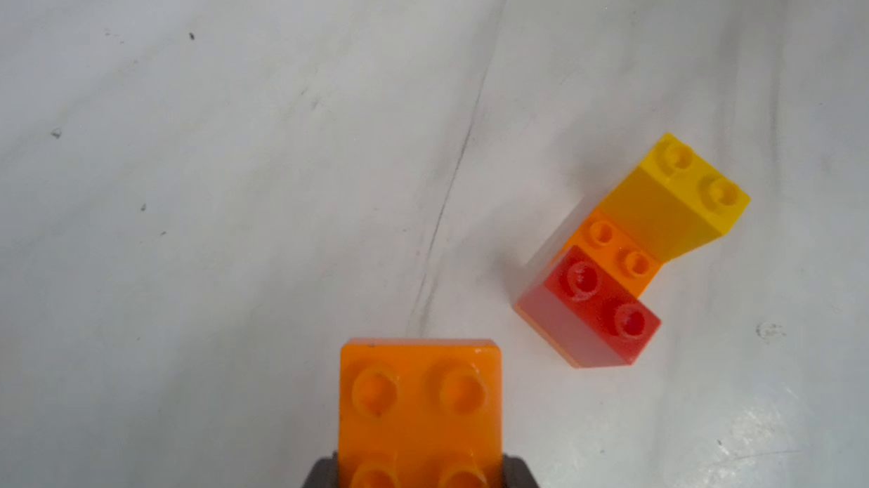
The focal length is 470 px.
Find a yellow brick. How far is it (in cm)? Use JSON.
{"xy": [673, 205], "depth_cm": 14.5}
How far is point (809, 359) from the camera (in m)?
0.176
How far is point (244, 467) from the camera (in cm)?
16.4
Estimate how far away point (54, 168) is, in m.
0.195
